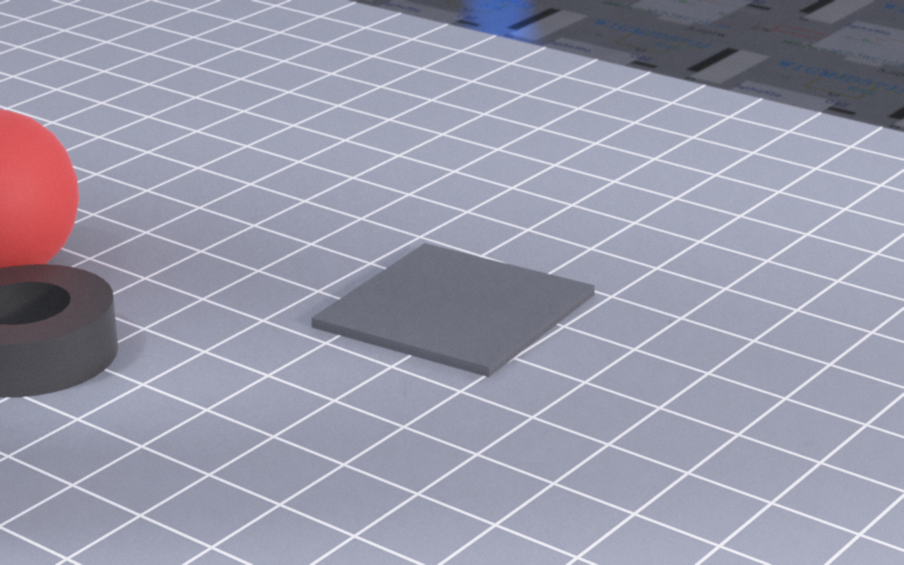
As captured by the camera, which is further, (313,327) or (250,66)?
(250,66)

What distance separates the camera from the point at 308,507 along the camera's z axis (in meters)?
0.618

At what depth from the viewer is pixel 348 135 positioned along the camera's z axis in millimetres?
879

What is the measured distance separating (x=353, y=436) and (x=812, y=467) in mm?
139

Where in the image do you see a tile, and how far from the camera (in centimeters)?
(454,308), 72.4 centimeters

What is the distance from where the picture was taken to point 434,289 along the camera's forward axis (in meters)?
0.738

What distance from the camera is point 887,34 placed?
315.4 cm

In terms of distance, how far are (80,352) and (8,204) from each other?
7.0 cm

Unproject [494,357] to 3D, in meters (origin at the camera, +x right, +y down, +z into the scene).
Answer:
(0.014, 0.024, 0.692)

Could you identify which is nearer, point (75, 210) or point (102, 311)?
point (102, 311)

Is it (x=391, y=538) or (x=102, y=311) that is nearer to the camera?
(x=391, y=538)

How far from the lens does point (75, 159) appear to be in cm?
86.1

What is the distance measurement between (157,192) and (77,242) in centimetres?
5.2

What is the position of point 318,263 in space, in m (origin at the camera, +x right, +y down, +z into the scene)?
(-0.048, -0.007, 0.768)

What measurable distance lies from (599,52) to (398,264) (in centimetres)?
238.3

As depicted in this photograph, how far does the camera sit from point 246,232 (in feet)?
2.603

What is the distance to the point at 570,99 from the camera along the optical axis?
0.913 meters

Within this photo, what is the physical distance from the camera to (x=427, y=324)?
714mm
